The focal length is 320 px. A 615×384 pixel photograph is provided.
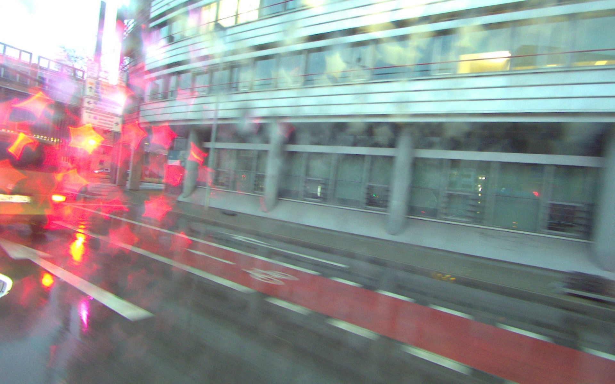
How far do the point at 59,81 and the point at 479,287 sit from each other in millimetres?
23333

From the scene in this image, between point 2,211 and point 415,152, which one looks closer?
point 2,211

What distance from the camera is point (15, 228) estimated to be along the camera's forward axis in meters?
5.65

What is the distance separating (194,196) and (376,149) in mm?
10502

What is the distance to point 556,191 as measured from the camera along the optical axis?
33.6ft

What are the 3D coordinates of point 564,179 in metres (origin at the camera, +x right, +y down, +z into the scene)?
(8.21, -0.67, 10.13)

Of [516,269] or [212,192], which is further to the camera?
[212,192]

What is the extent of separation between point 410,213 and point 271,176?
6328 millimetres

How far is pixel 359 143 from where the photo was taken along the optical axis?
523 inches

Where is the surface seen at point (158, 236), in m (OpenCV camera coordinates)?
(-3.94, 0.91, 8.28)

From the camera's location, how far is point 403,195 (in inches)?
454

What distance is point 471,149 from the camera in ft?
36.8

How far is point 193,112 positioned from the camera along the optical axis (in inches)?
668

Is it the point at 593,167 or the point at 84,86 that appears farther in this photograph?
the point at 84,86

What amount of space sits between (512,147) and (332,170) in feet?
22.3

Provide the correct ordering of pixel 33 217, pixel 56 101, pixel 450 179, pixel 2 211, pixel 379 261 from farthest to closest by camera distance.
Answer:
pixel 56 101, pixel 450 179, pixel 379 261, pixel 33 217, pixel 2 211

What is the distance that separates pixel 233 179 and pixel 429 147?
32.7ft

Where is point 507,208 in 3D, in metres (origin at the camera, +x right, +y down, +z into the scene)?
(6.70, 0.27, 10.66)

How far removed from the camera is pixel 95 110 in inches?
778

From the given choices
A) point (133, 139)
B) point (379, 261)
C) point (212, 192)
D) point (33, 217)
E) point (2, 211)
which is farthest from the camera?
point (133, 139)

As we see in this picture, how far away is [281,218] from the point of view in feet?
46.0

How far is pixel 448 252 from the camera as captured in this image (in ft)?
34.6

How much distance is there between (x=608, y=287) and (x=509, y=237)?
342 centimetres
